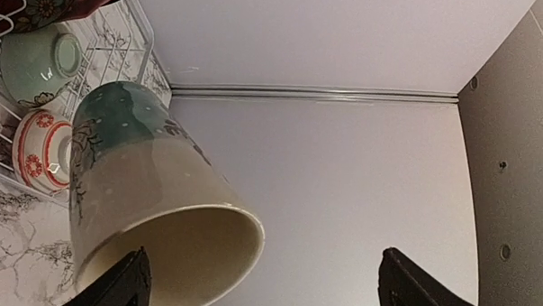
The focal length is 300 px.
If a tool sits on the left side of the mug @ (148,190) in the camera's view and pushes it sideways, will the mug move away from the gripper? No.
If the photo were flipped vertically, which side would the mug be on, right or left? Left.
